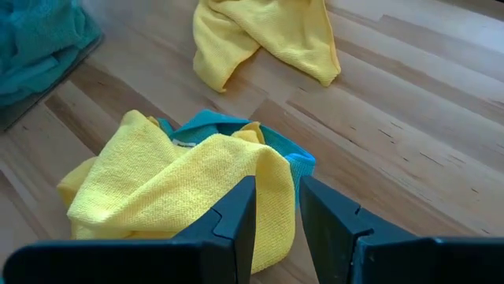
Would the teal microfiber towel at pixel (48, 28) have to move leftward in the picture to reach its centre?

no

If the teal microfiber towel at pixel (48, 28) were slid straight up to the top edge of the photo, would it still be in the left half?

yes

